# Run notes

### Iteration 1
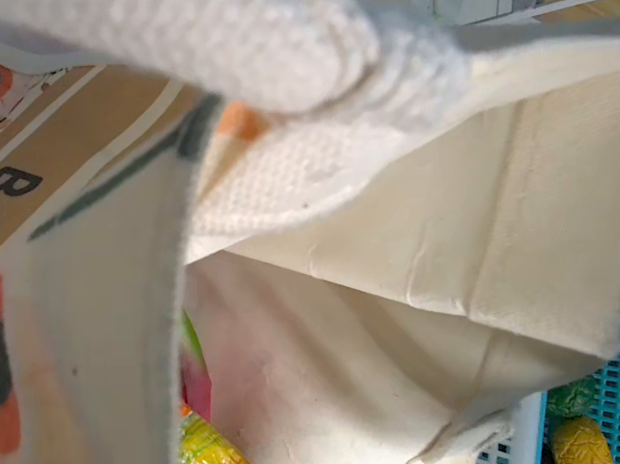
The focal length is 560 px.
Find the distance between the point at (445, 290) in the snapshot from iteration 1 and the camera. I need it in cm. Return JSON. {"estimate_cm": 20.1}

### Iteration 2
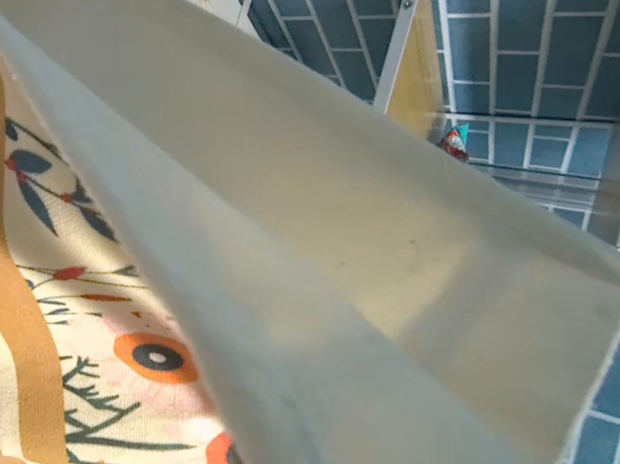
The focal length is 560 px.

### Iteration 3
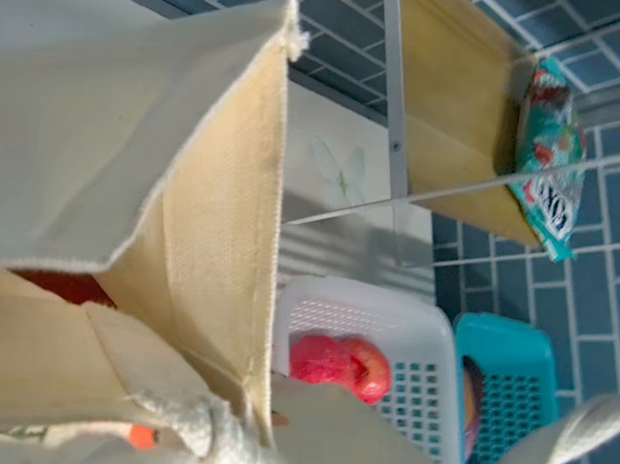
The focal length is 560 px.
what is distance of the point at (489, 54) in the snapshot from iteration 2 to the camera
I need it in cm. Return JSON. {"estimate_cm": 71.0}
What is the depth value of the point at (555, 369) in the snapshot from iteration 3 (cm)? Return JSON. {"estimate_cm": 83.8}
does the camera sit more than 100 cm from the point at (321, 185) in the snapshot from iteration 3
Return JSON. {"estimate": false}
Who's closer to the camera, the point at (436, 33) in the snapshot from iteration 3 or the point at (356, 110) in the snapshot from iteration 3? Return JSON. {"estimate": "point at (436, 33) in the snapshot from iteration 3"}
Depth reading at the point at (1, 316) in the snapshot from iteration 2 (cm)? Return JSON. {"estimate_cm": 16.8}
